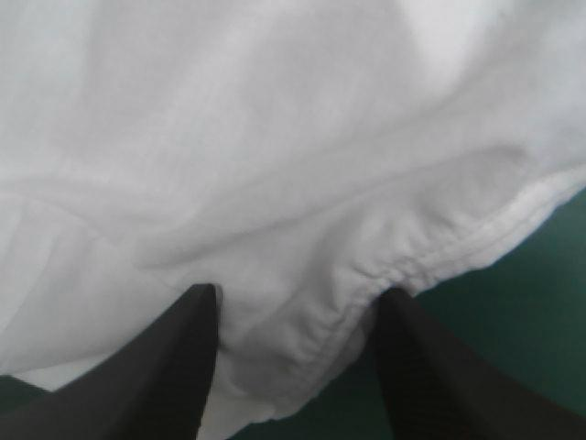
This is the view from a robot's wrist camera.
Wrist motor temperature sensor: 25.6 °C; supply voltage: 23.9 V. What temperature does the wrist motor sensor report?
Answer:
25.6 °C
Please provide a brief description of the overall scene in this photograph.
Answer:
A piece of white fabric with soft folds fills most of the view, and its stitched edge is bunched up near the bottom. Two dark, blurred gripper fingers are positioned at that edge, against a dark green surface.
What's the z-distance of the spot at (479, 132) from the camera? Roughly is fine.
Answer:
Somewhere near 11 cm.
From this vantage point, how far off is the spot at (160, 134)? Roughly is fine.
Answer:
It's 12 cm away.
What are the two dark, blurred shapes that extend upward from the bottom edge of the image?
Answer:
The gripper's fingers
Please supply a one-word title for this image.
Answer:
Fabric
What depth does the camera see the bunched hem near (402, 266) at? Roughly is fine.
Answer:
Around 11 cm.
